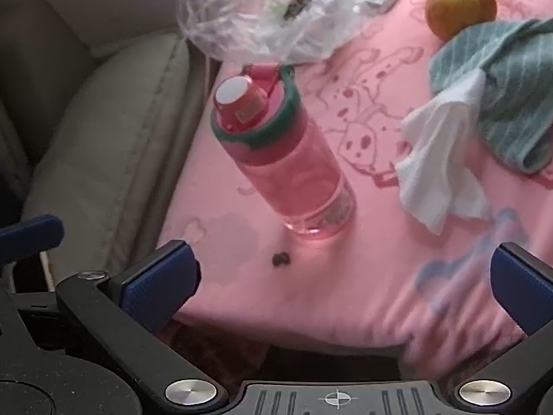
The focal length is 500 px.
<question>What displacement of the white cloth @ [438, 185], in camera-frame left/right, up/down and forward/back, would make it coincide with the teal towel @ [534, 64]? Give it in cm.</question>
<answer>right 10.1 cm / up 11.4 cm / forward 2.0 cm</answer>
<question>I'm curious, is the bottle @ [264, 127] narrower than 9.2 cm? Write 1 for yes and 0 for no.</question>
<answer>1</answer>
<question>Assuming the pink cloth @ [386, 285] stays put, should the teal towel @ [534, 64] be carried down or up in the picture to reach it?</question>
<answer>down</answer>
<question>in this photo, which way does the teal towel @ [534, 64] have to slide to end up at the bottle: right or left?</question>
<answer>left</answer>
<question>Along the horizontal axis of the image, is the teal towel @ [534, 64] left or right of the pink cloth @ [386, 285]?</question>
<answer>right</answer>
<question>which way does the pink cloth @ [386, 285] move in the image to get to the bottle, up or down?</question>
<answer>up</answer>
